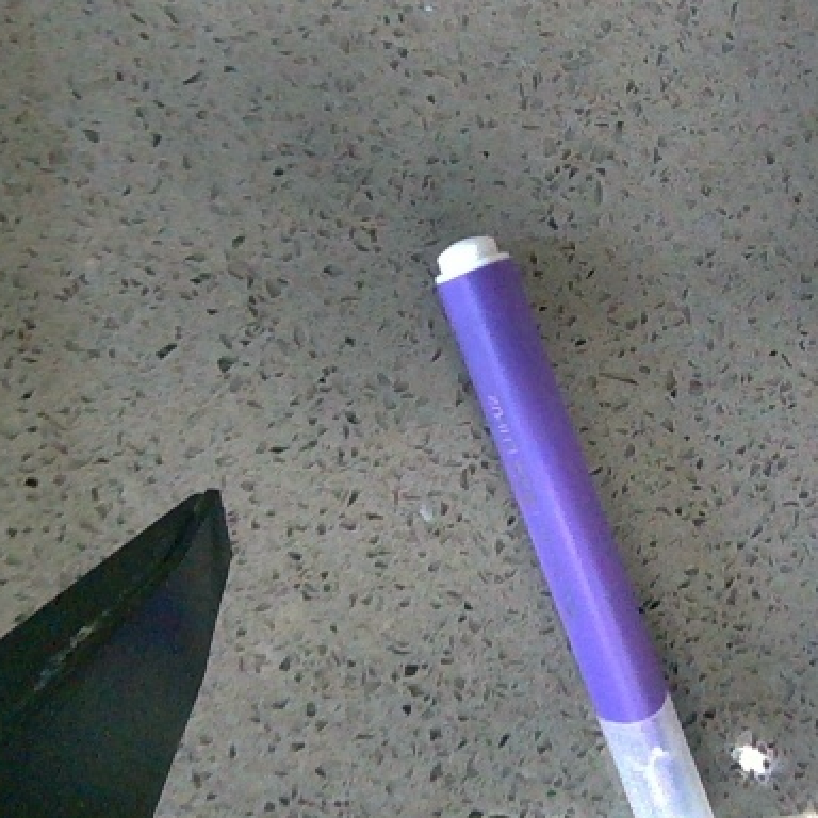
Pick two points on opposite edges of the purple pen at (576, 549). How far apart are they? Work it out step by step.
True span ≈ 1.4 cm
Endpoints: (542, 562), (612, 537)
Apparent span = √((612 - 542)² + (562 - 537)²) = 74 px
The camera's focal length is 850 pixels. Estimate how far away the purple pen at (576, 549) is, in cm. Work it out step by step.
Distance from the camera = focal length · true span / apparent span = 850 · 1.4 / 74 = 16.1 cm
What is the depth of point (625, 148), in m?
0.18
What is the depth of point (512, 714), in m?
0.17
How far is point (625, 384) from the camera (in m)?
0.18
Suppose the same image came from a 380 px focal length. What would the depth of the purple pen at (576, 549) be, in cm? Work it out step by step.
Distance from the camera = focal length · true span / apparent span = 380 · 1.4 / 74 = 7.2 cm
